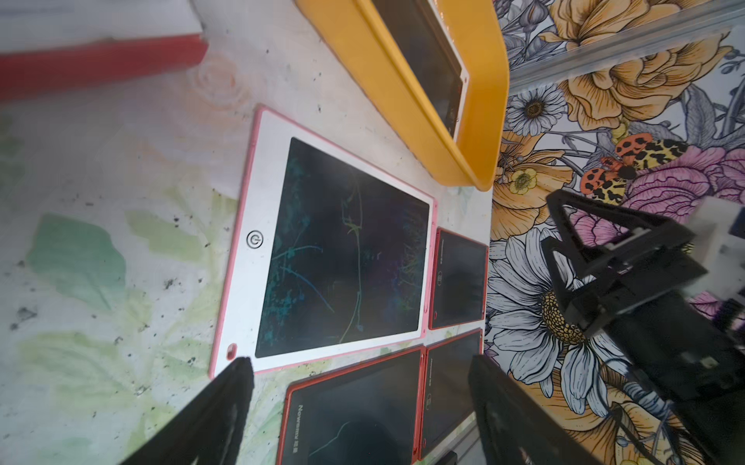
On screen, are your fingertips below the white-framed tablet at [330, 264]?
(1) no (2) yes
2

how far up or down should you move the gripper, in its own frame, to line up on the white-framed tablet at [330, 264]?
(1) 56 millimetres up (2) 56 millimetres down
2

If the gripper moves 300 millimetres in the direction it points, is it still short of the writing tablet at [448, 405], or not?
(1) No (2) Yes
1

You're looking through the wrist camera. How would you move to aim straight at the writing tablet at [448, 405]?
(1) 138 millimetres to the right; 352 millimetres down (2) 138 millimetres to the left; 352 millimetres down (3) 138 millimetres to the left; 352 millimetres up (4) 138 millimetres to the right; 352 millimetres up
1

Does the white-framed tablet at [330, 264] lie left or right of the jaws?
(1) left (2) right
1

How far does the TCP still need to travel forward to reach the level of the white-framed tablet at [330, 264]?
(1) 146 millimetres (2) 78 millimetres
1

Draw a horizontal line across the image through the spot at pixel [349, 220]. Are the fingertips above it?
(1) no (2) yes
1

